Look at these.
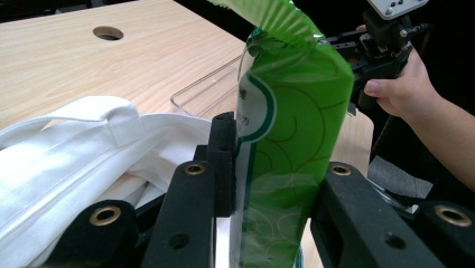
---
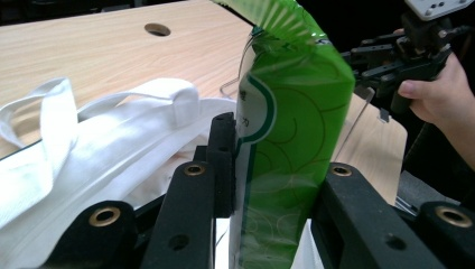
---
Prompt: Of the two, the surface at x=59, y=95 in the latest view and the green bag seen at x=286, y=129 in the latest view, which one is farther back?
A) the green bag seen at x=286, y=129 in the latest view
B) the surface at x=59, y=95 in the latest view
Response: B

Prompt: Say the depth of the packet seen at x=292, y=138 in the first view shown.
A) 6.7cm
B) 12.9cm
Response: A

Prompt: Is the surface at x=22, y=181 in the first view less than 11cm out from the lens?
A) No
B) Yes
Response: A

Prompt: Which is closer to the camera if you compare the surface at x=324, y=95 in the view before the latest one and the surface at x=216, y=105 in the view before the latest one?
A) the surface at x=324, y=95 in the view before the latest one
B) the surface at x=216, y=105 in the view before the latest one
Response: A

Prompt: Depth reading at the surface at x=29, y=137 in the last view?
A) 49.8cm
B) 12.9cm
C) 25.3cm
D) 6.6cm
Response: C

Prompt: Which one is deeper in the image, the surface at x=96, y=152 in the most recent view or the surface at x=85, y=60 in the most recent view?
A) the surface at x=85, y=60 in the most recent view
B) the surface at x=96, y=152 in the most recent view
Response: A

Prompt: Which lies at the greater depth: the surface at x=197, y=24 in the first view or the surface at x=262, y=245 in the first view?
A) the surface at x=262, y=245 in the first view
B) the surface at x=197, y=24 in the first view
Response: B

